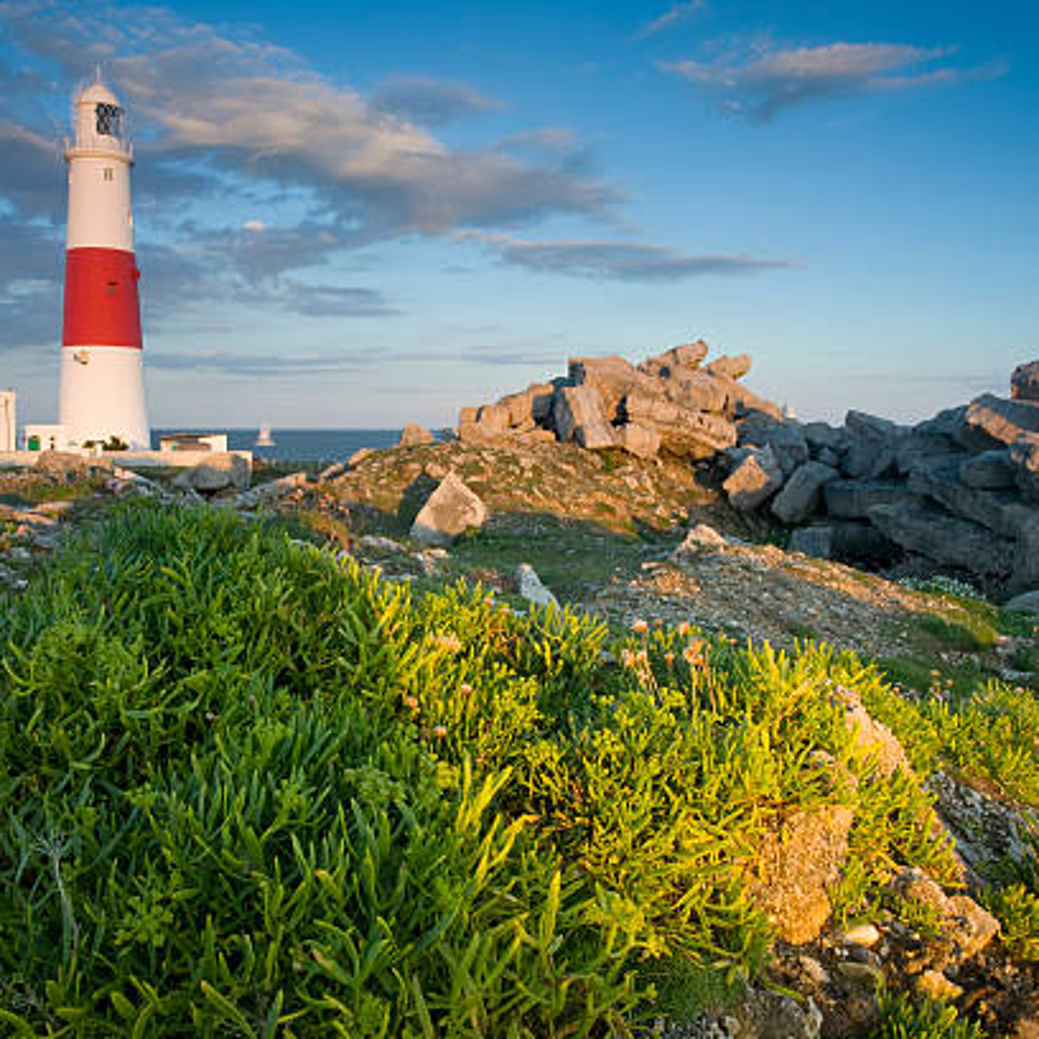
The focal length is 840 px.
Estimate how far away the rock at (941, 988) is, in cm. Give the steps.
Opposite edges: (917, 976), (959, 997)
Physical size ≈ 18.0 cm
Size in pixels = sqrt((959 - 917)^2 + (997 - 976)^2) = 47 px
Distance from the camera = focal length * physical size / size in pixels = 840 * 18.0 / 47 = 321.7 cm
